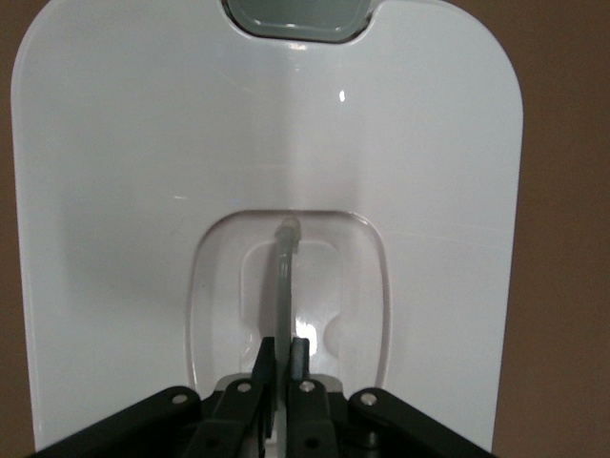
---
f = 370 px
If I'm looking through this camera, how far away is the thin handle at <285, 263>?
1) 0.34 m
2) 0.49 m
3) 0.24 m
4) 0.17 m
4
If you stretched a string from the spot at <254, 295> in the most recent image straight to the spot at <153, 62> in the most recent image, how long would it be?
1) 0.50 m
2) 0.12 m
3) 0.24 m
2
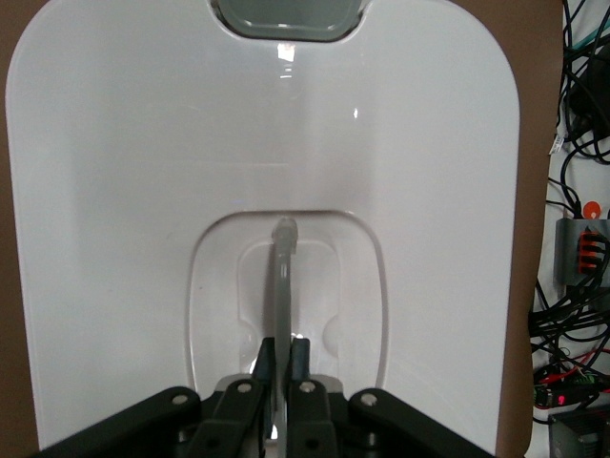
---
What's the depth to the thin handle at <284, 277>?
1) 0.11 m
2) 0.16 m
2
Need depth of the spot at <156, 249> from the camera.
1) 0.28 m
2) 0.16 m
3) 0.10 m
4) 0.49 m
2
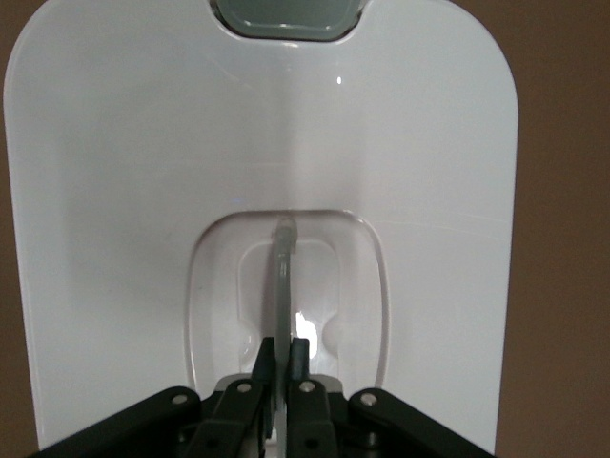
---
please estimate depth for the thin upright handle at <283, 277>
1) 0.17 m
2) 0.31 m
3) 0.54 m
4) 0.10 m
1
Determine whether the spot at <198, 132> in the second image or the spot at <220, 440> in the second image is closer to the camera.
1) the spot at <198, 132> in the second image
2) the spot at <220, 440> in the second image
2
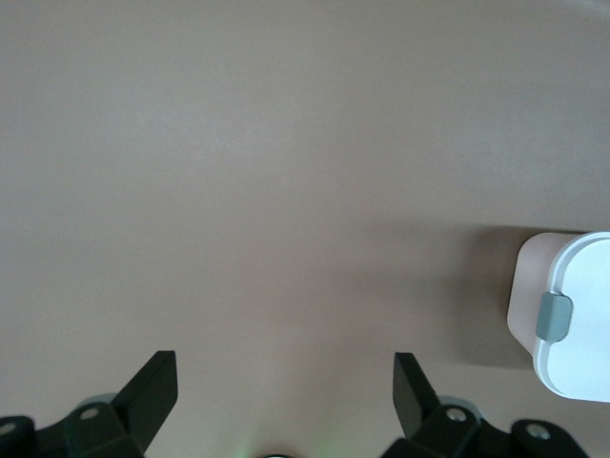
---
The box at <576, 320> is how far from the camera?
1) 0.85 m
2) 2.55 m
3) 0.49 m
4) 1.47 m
3
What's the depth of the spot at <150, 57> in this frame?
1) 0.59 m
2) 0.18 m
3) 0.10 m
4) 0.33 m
1
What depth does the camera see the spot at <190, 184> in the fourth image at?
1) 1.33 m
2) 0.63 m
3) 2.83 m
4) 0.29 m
2
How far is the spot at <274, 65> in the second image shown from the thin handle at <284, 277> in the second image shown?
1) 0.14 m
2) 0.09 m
2
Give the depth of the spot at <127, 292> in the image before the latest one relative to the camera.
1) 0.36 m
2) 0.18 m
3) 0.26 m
2
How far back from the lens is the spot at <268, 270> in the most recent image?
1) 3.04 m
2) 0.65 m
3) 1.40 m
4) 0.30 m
2
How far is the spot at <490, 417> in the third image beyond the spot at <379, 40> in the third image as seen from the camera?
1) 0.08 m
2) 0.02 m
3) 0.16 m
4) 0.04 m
4
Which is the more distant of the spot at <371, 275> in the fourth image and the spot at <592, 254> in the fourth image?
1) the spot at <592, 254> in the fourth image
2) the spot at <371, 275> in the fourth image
2
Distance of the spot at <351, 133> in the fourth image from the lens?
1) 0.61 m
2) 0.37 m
1
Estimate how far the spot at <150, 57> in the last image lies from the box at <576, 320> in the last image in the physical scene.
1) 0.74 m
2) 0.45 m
1
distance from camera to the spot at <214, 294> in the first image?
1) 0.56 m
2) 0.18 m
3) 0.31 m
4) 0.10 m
2
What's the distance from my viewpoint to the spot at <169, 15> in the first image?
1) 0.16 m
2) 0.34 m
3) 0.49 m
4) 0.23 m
1
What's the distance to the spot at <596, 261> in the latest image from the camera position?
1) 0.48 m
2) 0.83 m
1
